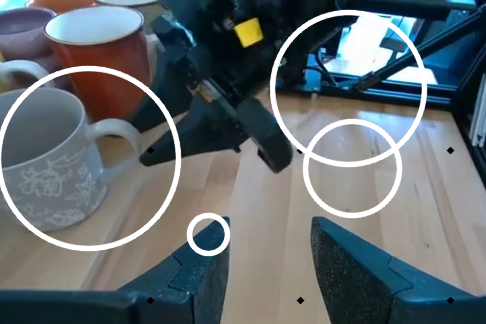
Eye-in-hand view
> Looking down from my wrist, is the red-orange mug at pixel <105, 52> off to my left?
Yes.
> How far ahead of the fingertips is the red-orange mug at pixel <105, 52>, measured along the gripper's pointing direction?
19.9 cm from the fingertips.
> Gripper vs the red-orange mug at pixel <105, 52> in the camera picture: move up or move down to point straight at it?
Up, as the camera sees it.
